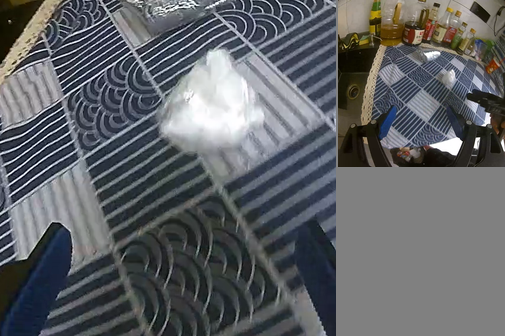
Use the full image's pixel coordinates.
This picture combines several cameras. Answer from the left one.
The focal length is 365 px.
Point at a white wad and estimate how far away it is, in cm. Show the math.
Location: (211, 107)
Edge pixels: (177, 146), (245, 78)
Size in pixels = √((245 − 177)² + (146 − 78)²) = 96 px
True size ≈ 5.1 cm
Depth = focal length × true size / size in pixels = 365 × 5.1 / 96 = 19.4 cm
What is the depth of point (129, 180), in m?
0.23
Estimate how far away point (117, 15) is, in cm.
34.4
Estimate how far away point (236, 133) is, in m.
0.20
